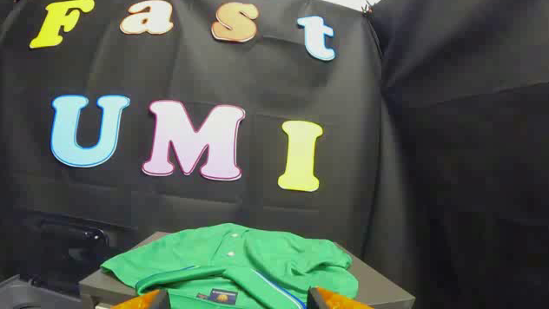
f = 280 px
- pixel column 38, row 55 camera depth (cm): 84
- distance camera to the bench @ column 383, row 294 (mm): 294
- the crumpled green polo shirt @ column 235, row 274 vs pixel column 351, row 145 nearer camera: crumpled green polo shirt @ column 235, row 274
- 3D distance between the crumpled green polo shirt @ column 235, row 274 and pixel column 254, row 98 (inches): 35
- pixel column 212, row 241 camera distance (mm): 426
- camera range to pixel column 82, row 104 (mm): 882
